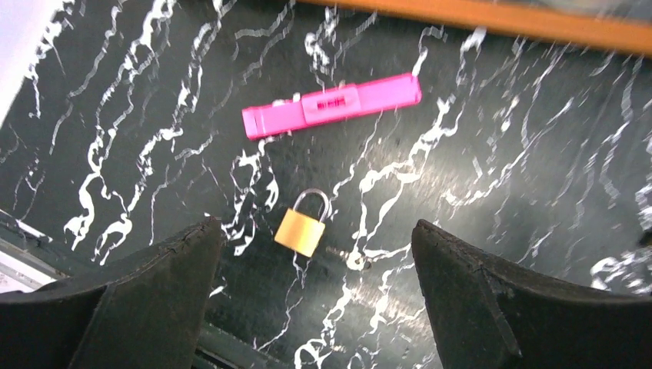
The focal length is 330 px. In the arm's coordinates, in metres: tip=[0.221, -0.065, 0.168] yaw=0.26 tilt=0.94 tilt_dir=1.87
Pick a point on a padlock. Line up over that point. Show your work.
Padlock: at (300, 231)
Where the gripper would land: (327, 217)
Error right in the image ≈ -0.023 m
Error up in the image ≈ -0.012 m
Image right, in the arm's axes = (cos(yaw), sin(yaw)) = (cos(0.26), sin(0.26)) = (0.966, 0.257)
Image up, in the arm's axes = (-sin(yaw), cos(yaw)) = (-0.257, 0.966)
Move = error right × image right + error up × image up = -0.023 × (0.966, 0.257) + (-0.012) × (-0.257, 0.966) = (-0.019, -0.018) m
New position = tip + move = (0.221, -0.065) + (-0.019, -0.018) = (0.202, -0.083) m
Length of the move = √((-0.019)² + (-0.018)²) = 0.026 m
Lined up already (within 0.02 m)? 0.026 ≥ 0.02, so no
